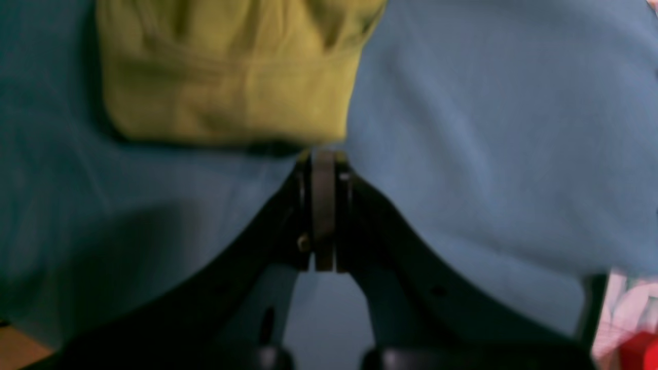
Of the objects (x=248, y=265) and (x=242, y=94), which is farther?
(x=242, y=94)

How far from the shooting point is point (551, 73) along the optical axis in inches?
8.89

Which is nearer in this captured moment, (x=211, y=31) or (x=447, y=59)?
(x=211, y=31)

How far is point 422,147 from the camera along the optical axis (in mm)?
216

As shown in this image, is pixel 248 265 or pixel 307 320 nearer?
pixel 248 265

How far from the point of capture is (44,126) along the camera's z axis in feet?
0.69

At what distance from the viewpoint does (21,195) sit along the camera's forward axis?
0.20 metres

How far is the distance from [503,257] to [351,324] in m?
0.12

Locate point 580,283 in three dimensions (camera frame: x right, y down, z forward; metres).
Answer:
(0.186, 0.073, 0.206)

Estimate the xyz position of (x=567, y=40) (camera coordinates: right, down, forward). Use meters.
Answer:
(0.198, -0.120, 0.230)

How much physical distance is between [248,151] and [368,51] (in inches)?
4.90

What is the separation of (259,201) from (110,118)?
0.425 feet

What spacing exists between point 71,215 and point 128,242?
0.05 metres

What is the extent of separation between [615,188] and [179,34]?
1.088 feet

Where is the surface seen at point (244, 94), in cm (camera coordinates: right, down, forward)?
(-5.4, -5.8, 18.1)

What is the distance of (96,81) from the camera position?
0.709 feet

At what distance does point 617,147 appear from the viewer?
0.717ft

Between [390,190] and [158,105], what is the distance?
0.17 m

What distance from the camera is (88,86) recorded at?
8.48 inches

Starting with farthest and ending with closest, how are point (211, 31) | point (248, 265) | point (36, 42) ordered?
1. point (36, 42)
2. point (211, 31)
3. point (248, 265)

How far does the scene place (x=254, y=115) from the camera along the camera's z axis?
0.18m

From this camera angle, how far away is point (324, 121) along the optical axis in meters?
0.19

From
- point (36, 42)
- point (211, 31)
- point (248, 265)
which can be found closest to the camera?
point (248, 265)
